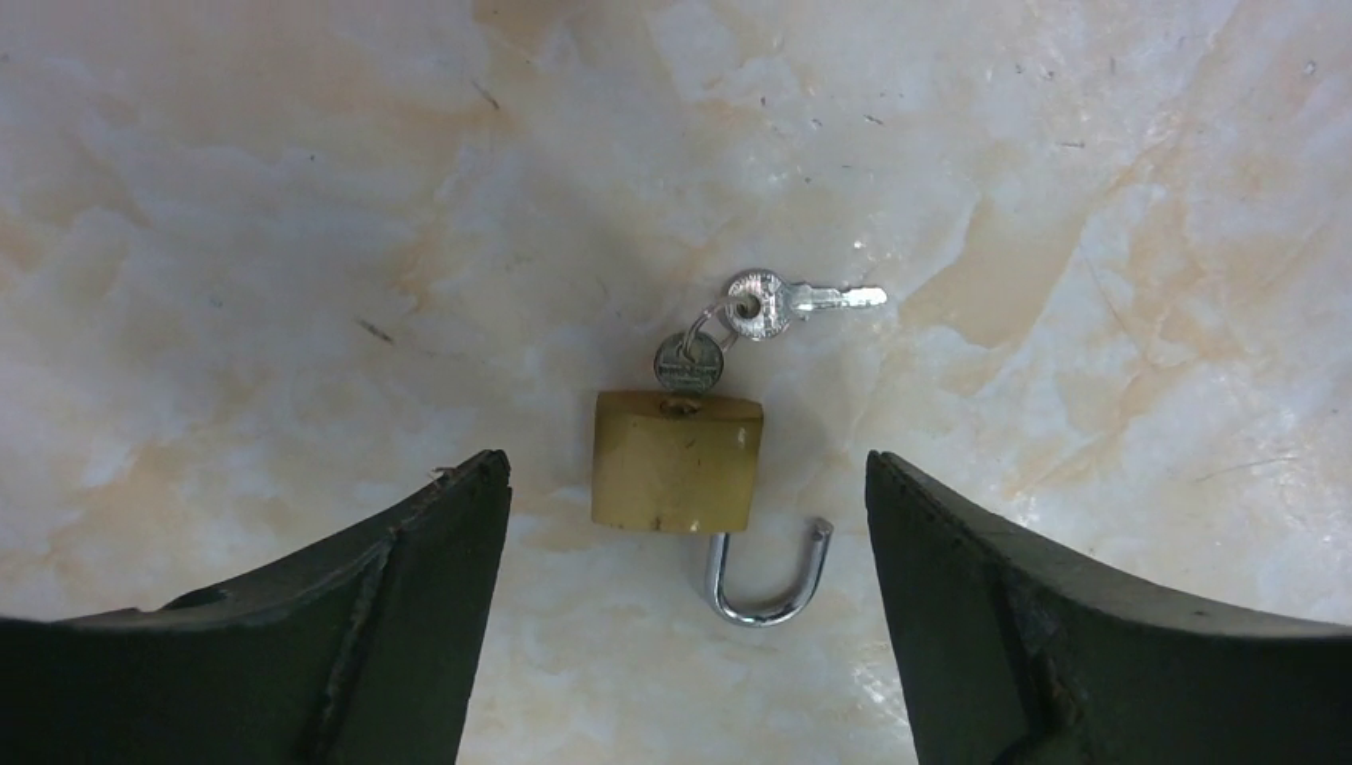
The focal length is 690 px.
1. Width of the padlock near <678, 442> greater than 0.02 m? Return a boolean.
true
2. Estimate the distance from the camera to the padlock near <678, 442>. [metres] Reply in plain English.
0.151 m or so.
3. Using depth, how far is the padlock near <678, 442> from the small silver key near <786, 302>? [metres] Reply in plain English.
Around 0.039 m.
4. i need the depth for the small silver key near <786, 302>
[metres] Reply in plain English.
About 0.150 m from the camera.
